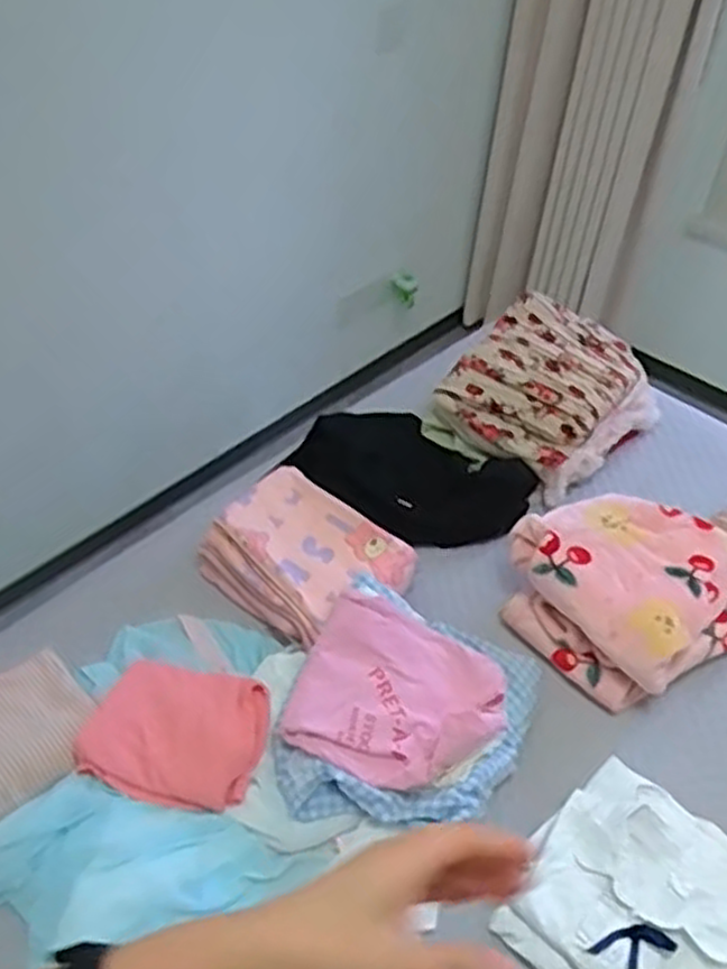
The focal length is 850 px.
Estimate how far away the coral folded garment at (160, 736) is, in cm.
100.2
